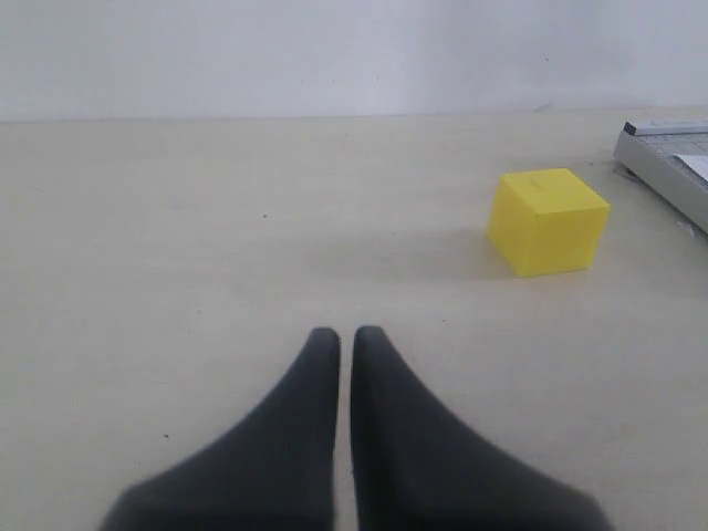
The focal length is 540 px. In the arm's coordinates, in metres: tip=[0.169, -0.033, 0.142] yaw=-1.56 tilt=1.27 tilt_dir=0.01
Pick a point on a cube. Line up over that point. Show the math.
Cube: at (548, 219)
Spot straight below the gripper: below the image
Gap right in the image ≈ 0.142 m
Gap up in the image ≈ 0.247 m
Image right, in the arm's axes = (cos(yaw), sin(yaw)) = (cos(-1.56), sin(-1.56)) = (0.011, -1.000)
Image up, in the arm's axes = (-sin(yaw), cos(yaw)) = (1.000, 0.011)
Move = gap right · image right + gap up · image up = 0.142 · (0.011, -1.000) + 0.247 · (1.000, 0.011) = (0.249, -0.139) m
Target = tip + move = (0.169, -0.033) + (0.249, -0.139) = (0.418, -0.172) m
Distance to move = √(0.249² + (-0.139)²) = 0.285 m
Lined up to begin with (within 0.02 m)? 0.285 ≥ 0.02, so no
